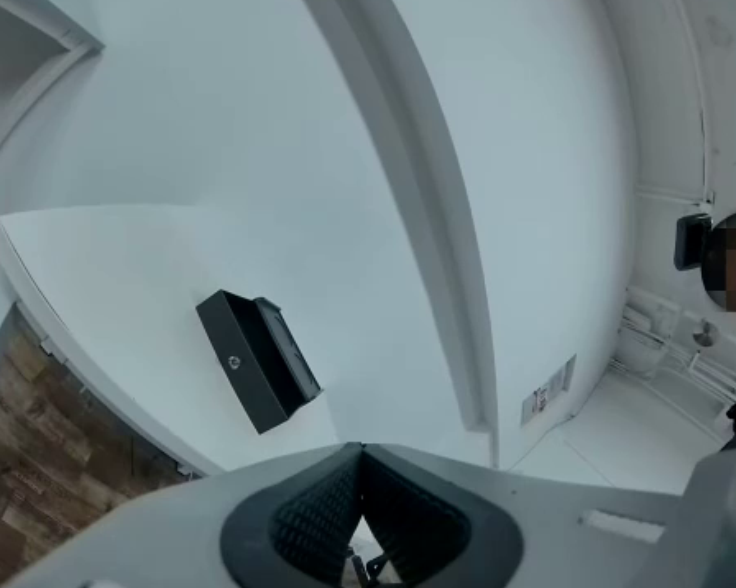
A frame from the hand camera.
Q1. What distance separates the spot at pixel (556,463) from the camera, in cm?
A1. ~156.5 cm

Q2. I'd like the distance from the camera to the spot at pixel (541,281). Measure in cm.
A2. ~99.0 cm

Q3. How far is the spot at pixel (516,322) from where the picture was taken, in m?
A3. ~1.002 m

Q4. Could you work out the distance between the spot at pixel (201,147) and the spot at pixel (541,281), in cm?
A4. ~131.3 cm

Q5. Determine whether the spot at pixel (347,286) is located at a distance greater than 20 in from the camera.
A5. Yes

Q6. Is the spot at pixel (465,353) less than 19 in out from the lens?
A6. No

